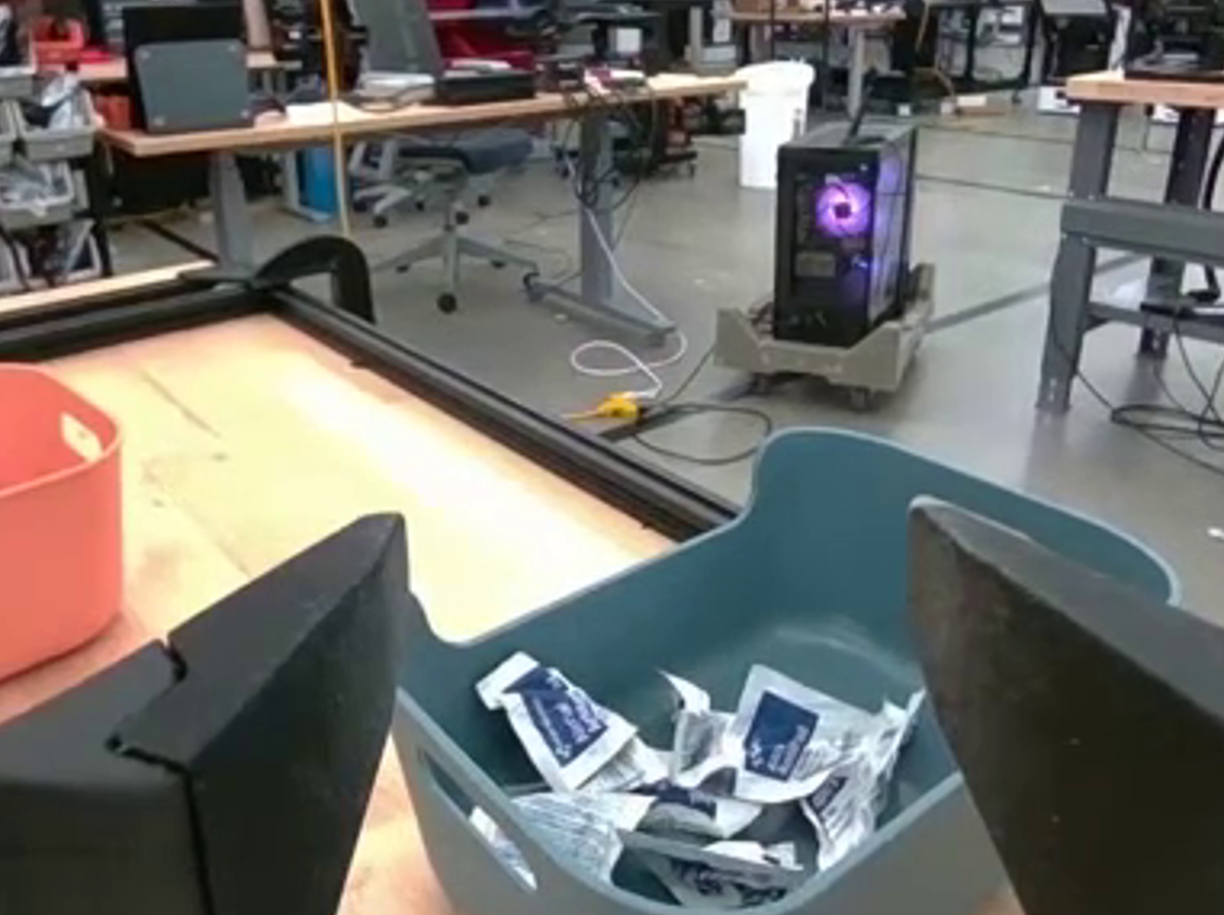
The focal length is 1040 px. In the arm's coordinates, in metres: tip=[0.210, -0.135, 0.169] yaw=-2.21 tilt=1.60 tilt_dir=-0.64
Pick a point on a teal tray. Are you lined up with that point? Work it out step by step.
Teal tray: at (872, 515)
Going straight down, the gripper lands: below the image
Error right in the image ~ 0.099 m
Error up in the image ~ 0.233 m
Image right, in the arm's axes = (cos(yaw), sin(yaw)) = (cos(-2.21), sin(-2.21)) = (-0.597, -0.803)
Image up, in the arm's axes = (-sin(yaw), cos(yaw)) = (0.803, -0.597)
Move = error right * image right + error up * image up = 0.099 * (-0.597, -0.803) + 0.233 * (0.803, -0.597) = (0.128, -0.219) m
New position = tip + move = (0.210, -0.135) + (0.128, -0.219) = (0.338, -0.354) m
Distance to move = sqrt(0.128**2 + (-0.219)**2) = 0.254 m
Lined up (within 0.02 m)? 0.254 >= 0.02, so no
